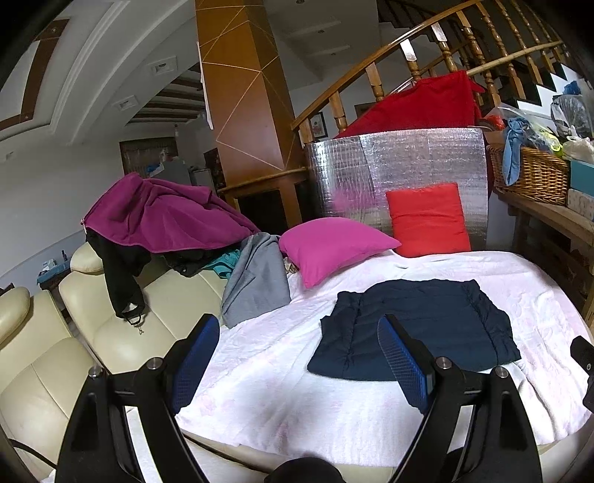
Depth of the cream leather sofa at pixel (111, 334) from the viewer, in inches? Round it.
18

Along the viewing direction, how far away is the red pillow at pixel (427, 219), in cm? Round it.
96

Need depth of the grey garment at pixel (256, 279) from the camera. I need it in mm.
845

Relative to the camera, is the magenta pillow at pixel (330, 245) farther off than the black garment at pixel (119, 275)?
yep

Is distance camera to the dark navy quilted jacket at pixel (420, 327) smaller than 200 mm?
nope

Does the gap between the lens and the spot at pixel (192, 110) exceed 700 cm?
nope

